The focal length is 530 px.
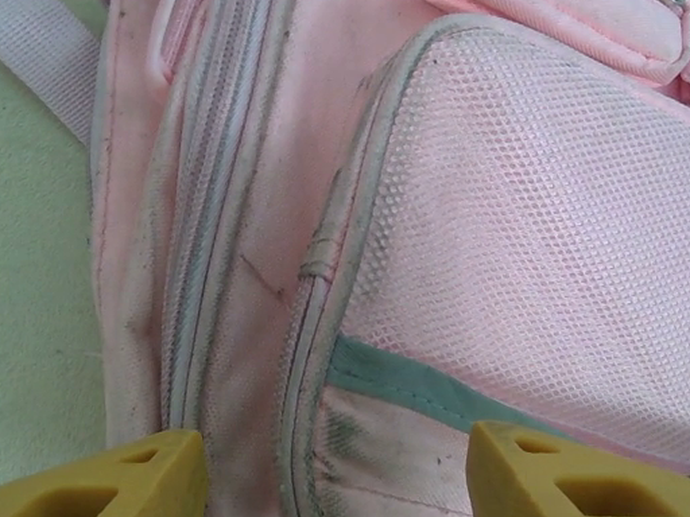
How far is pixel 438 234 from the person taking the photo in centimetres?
10.9

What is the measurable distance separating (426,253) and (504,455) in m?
0.043

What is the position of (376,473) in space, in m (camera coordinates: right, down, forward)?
(0.006, 0.042, 0.103)

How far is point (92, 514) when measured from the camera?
0.073 meters

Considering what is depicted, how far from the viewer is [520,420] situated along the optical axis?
114 mm

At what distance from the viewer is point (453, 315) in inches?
4.29

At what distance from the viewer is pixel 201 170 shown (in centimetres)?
10.4

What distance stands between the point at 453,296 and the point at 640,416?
54 mm

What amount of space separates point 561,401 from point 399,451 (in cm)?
3.8

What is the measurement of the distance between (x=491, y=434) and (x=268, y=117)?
74mm

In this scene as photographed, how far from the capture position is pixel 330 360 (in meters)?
0.100

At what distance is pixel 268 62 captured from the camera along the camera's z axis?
0.108 meters

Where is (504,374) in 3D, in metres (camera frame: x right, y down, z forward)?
(0.033, 0.024, 0.111)

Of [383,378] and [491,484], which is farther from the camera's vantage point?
[383,378]

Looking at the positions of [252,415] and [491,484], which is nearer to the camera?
[491,484]

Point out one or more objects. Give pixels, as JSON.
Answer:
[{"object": "pink strap", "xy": [23, 38]}, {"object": "mesh pocket", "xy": [549, 233]}]

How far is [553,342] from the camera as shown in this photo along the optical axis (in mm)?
115
